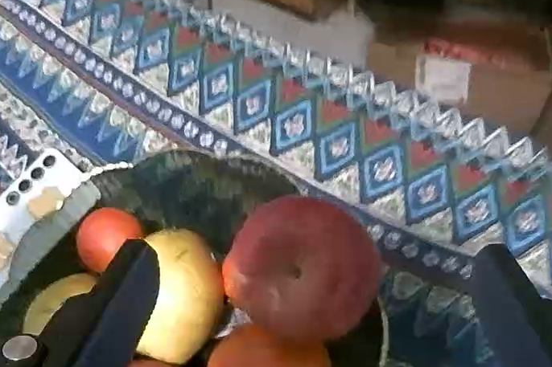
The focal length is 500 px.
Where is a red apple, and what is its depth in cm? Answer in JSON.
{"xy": [300, 268], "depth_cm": 21.5}
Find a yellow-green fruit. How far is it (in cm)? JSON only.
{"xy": [188, 307], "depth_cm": 24.9}
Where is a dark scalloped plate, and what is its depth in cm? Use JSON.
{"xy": [197, 192], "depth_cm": 34.8}
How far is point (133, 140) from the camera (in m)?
0.377
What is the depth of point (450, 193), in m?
0.320
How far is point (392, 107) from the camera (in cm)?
35.1
